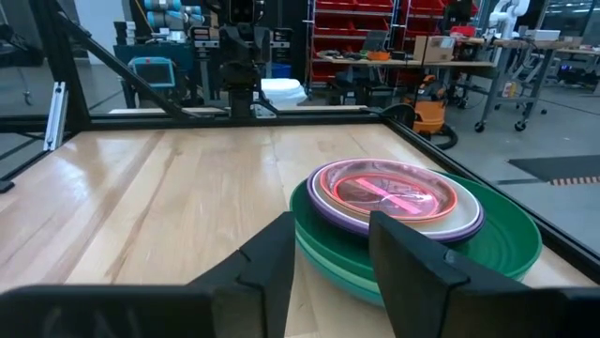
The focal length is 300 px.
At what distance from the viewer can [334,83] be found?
3.321 metres

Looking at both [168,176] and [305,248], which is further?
[168,176]

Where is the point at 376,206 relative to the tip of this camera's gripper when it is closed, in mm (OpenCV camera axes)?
(73, 21, 228)

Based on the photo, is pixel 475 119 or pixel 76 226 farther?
pixel 475 119

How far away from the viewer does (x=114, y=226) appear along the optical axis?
1.196ft

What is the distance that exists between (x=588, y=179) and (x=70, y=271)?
3.334 meters

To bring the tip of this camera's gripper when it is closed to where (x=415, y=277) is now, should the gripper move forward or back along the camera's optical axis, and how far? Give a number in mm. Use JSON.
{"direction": "back", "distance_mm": 38}

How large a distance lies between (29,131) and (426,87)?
325.5 cm

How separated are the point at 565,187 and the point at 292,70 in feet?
10.155

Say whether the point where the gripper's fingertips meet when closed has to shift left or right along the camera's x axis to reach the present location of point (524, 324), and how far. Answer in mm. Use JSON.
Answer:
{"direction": "right", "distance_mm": 20}

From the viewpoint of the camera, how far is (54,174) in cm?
48.3

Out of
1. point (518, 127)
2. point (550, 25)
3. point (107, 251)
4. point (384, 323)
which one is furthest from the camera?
point (550, 25)

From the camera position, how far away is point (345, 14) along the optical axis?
150.34 inches

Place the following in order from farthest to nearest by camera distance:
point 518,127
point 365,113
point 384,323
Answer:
point 518,127
point 365,113
point 384,323

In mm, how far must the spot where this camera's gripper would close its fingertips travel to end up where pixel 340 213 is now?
187

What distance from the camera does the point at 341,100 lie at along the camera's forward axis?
122.32 inches

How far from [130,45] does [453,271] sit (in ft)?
9.929

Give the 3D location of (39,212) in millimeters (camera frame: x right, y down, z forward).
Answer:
(-339, 54, 386)

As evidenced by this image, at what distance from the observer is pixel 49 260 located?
1.017ft

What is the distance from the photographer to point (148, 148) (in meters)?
0.591

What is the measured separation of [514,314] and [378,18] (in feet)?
14.516

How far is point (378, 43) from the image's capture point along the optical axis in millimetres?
3506

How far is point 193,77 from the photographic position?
2.858 m

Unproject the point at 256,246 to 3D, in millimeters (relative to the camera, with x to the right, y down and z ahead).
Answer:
(-11, 19, 75)

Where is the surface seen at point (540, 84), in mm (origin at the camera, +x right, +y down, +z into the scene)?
(2815, -1009, 3518)

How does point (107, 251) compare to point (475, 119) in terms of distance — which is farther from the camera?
point (475, 119)

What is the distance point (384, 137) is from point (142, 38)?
9.099ft
